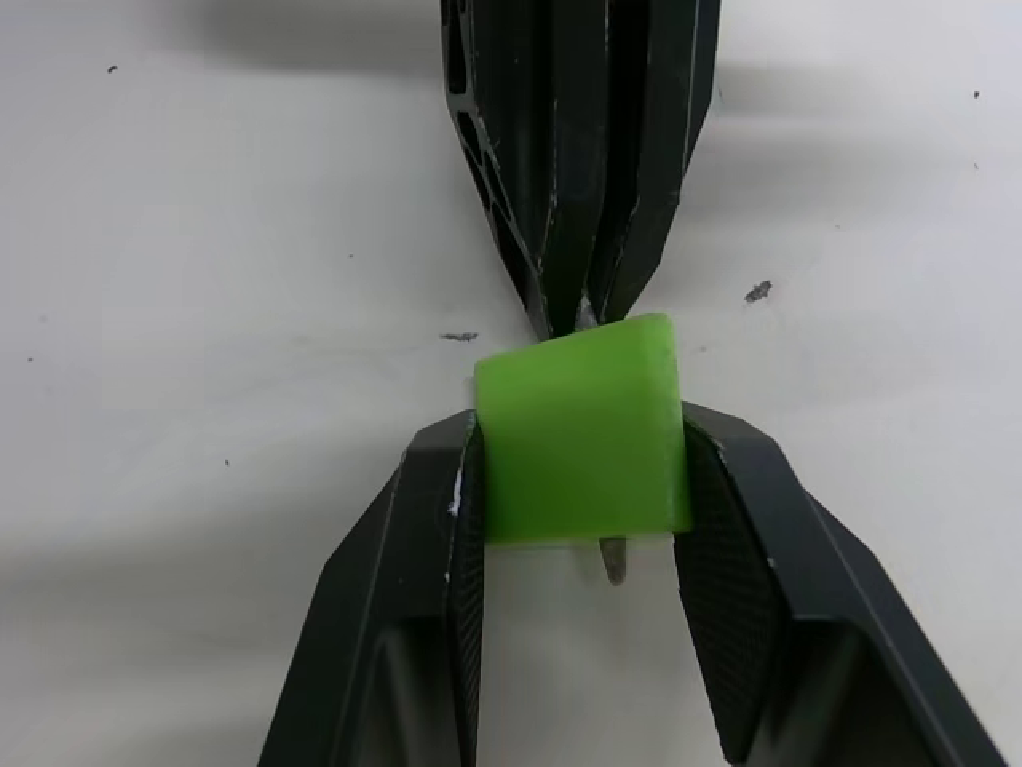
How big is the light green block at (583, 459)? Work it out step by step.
Real size ≈ 2.8 cm
Endpoints: (571, 334), (591, 539)
Size in pixels = √((591 - 571)² + (539 - 334)²) = 206 px
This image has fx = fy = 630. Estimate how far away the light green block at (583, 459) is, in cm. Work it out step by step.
Depth = focal length × real size / size in pixels = 630 × 2.8 / 206 = 8.6 cm
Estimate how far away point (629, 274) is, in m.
0.09
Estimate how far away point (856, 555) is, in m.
0.06
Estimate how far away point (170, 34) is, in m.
0.11
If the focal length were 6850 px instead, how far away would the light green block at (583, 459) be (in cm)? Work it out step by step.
Depth = focal length × real size / size in pixels = 6850 × 2.8 / 206 = 93.1 cm
